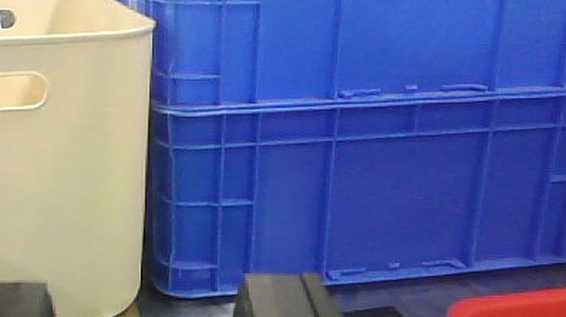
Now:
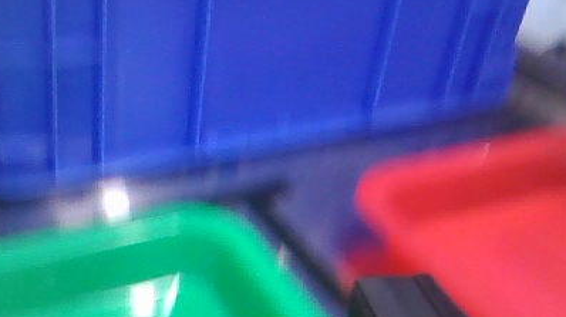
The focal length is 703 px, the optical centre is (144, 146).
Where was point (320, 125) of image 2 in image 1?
[426, 268]
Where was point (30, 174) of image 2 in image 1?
[198, 287]
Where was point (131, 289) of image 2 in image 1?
out of view
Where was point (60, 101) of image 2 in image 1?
[222, 235]
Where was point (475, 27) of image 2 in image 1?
[557, 195]
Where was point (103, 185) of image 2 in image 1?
hidden
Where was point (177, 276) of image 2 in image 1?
out of view
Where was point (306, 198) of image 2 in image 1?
out of view
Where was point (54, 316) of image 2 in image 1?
out of view
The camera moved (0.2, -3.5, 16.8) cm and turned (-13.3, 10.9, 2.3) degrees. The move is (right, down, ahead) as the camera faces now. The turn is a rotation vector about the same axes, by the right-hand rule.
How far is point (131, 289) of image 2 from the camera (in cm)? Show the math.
In image 1: out of view, so can't triangulate
Depth by eye ≈ 34.7 cm
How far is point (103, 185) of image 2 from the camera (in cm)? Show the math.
In image 1: hidden, so can't triangulate
Depth by eye ≈ 43.4 cm
